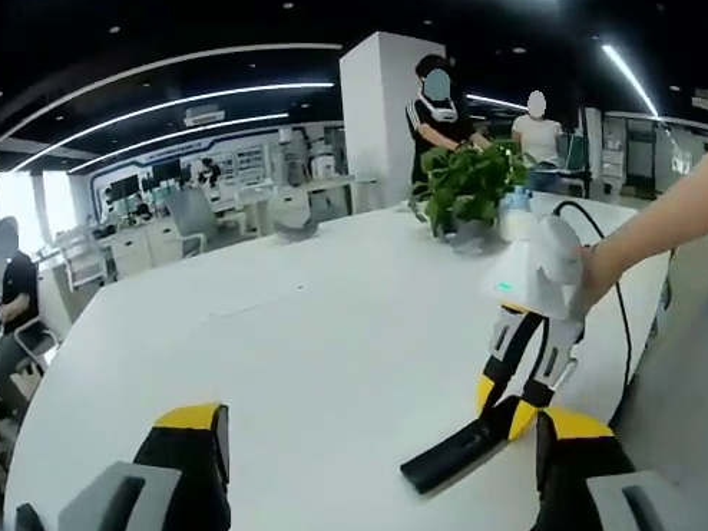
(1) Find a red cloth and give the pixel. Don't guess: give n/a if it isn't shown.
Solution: n/a
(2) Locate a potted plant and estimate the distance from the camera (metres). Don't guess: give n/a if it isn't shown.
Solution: (467, 195), 0.78 m
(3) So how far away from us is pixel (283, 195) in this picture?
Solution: 2.82 m
